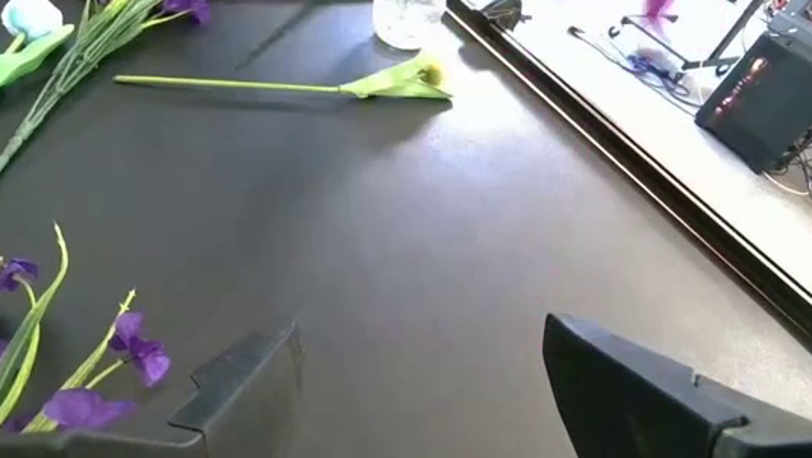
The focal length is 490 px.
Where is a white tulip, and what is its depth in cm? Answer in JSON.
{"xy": [32, 15], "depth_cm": 36.7}
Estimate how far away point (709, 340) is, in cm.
35.6
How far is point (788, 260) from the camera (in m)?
2.088
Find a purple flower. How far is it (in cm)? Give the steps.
Location: (146, 352)
Edges: (116, 321), (164, 374)
Apparent size = √((164 - 116)² + (374 - 321)²) = 72 px
Actual size ≈ 3.0 cm
Depth = focal length · actual size / apparent size = 490 · 3.0 / 72 = 20.4 cm
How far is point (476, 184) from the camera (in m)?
0.407
